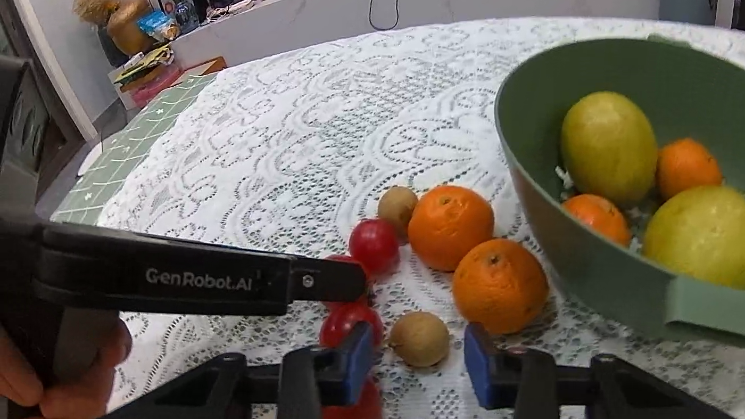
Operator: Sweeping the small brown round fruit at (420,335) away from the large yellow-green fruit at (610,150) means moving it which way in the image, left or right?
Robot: Left
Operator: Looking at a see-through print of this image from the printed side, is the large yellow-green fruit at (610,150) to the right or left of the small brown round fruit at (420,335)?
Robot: Right
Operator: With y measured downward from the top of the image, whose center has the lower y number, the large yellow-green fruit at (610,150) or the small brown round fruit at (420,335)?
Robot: The large yellow-green fruit
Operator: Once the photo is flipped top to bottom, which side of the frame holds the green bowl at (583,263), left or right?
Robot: Right
